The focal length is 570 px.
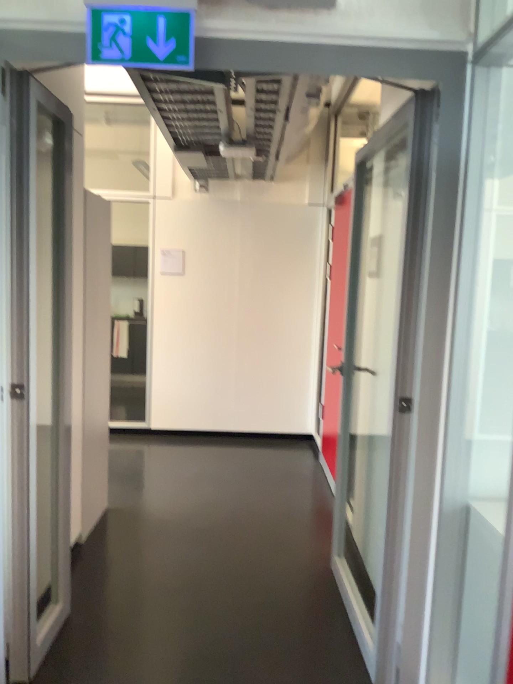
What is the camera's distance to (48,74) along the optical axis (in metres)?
1.85

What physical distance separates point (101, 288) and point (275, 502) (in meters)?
1.79

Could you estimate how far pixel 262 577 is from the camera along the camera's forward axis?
2.82m

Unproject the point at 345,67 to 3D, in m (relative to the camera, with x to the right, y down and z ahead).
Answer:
(0.26, -0.83, 1.73)

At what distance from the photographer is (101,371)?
11.0 ft

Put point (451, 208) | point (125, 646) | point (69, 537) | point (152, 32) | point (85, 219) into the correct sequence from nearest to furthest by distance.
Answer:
point (152, 32) → point (451, 208) → point (125, 646) → point (69, 537) → point (85, 219)

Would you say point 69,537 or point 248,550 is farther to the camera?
point 248,550

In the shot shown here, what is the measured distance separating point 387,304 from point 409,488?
911 millimetres

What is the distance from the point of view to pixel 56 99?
203 centimetres

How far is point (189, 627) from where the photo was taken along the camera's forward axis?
7.82 feet

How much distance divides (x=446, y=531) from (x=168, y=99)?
206 centimetres

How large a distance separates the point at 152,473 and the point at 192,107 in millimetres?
2643

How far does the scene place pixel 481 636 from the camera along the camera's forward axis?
5.63 ft

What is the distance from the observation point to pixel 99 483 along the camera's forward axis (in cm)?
345

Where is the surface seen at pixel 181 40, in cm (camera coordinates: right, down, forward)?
(-22, -87, 165)

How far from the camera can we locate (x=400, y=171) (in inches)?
94.4

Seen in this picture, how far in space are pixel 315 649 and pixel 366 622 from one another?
0.23 metres

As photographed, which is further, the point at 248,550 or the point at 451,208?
the point at 248,550

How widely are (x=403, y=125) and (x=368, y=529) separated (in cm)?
166

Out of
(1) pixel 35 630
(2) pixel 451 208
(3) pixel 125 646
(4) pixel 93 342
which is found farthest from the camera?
(4) pixel 93 342

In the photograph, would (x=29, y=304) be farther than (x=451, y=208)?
Yes

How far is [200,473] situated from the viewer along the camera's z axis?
14.0ft

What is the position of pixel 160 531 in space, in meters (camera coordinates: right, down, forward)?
(-0.56, 1.11, 3.28)
